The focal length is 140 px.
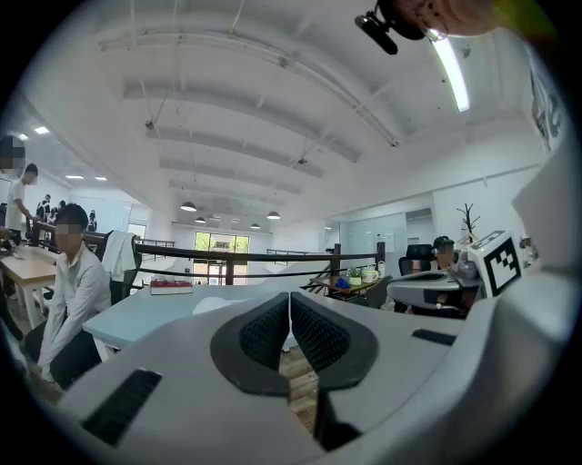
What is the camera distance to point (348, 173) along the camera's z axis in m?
4.279

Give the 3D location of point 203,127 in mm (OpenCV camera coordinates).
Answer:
(-2249, -2625, 2684)

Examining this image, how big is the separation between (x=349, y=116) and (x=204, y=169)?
4905mm

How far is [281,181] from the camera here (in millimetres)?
5628

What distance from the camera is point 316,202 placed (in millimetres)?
5457

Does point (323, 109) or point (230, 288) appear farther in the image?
point (323, 109)

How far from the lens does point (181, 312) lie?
1.630 feet

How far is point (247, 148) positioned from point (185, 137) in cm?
181.0

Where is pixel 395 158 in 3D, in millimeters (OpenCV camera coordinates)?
(2862, -1939, 2960)

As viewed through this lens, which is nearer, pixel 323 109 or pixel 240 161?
pixel 323 109

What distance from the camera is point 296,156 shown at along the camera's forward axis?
412.3 cm

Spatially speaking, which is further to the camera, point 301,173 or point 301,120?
point 301,173

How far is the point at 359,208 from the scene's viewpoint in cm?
392.8

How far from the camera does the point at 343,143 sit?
10.514ft

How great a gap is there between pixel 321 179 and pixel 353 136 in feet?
8.021

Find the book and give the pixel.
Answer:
[211,306]

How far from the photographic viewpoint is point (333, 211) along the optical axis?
187.64 inches

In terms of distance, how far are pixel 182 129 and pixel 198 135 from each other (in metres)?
0.489
